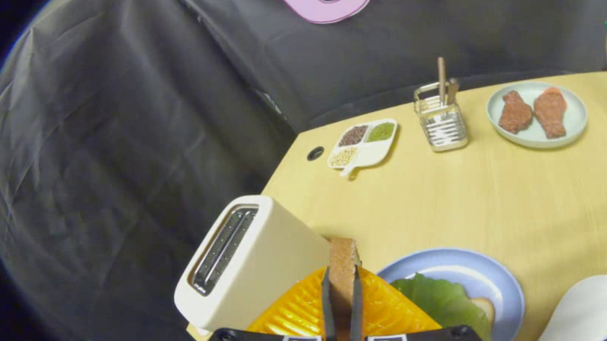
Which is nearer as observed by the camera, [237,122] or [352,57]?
[352,57]

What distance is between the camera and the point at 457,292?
188 millimetres

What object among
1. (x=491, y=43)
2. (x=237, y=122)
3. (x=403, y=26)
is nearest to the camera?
(x=491, y=43)

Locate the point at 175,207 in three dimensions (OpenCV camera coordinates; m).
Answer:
(-0.397, 0.125, 0.673)

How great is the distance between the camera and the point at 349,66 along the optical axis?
0.700 meters

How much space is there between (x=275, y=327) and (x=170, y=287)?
714 millimetres

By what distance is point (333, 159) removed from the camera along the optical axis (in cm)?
57.0

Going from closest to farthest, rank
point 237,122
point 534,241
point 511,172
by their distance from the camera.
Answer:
point 534,241
point 511,172
point 237,122

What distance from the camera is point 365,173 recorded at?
0.487m

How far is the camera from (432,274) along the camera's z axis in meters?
0.235

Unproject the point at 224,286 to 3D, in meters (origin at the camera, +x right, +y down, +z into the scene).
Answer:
(-0.087, 0.133, 0.218)

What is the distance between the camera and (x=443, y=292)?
0.199 m

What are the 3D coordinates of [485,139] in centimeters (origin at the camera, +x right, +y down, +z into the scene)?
(31.8, -6.8, 34.3)

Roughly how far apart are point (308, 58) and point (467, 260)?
0.776 m

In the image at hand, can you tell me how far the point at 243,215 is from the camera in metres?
0.308

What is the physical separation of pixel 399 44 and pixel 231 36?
61.1 cm

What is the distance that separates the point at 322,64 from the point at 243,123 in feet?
1.187

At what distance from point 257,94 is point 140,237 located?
0.712 metres

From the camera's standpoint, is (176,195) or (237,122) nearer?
(176,195)

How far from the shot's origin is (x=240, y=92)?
0.868 meters

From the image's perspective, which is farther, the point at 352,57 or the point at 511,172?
the point at 352,57

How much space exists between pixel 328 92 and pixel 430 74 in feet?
1.151

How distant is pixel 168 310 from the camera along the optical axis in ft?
1.755
